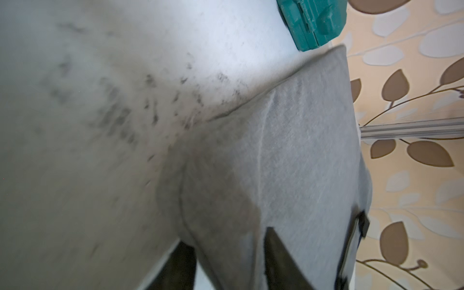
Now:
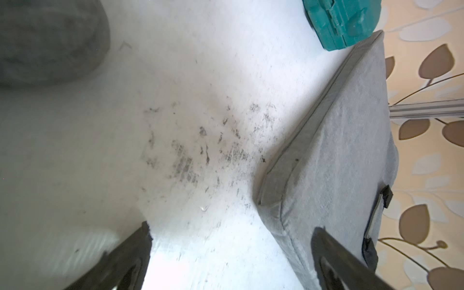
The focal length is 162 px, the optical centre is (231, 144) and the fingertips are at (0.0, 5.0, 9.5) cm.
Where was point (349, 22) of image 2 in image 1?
[319, 17]
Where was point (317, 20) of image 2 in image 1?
[289, 14]
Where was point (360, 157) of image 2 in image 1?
[328, 160]
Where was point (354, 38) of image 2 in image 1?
[324, 36]
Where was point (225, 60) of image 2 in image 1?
[188, 14]
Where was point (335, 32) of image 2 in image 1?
[307, 29]
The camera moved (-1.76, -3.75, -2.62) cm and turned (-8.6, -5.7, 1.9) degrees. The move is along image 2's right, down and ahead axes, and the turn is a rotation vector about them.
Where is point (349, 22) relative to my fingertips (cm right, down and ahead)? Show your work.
Same point in image 1: (319, 17)
Lens distortion: small
With the camera's turn undone = (319, 17) rotated by (8.6, 5.7, -1.9) degrees = (352, -43)
Disparity in y = -43 - 22 = -65 px
Pixels from centre = -43 - 144 = -187 px
Depth = (focal length * move down - pixels from centre * move ahead) / disparity = (162 * (-3.75) - (-187) * (-2.62)) / (-65) = (-607.5 - 489.94) / (-65) = -1097.44 / (-65) = 16.9 cm
Right of the camera ~ 12.3 cm
Down from the camera ~ -12.0 cm
From the fingertips = (right, down, depth) - fingertips = (12.3, -12.0, 16.9) - (0.0, 5.0, 9.5) = (12.3, -17.0, 7.4) cm
Between the fingers? no
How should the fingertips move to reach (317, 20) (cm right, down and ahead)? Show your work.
Same point in image 1: (289, 14)
Lens distortion: small
With the camera's turn undone = (289, 14) rotated by (8.6, 5.7, -1.9) degrees = (313, -42)
Disparity in y = -42 - 20 = -62 px
Pixels from centre = -42 - 144 = -186 px
Depth = (focal length * move down - pixels from centre * move ahead) / disparity = (162 * (-3.75) - (-186) * (-2.62)) / (-62) = (-607.5 - 487.32) / (-62) = -1094.82 / (-62) = 17.7 cm
Right of the camera ~ 9.4 cm
Down from the camera ~ -12.7 cm
From the fingertips = (right, down, depth) - fingertips = (9.4, -12.7, 17.7) - (0.0, 5.0, 9.5) = (9.4, -17.7, 8.2) cm
Between the fingers? no
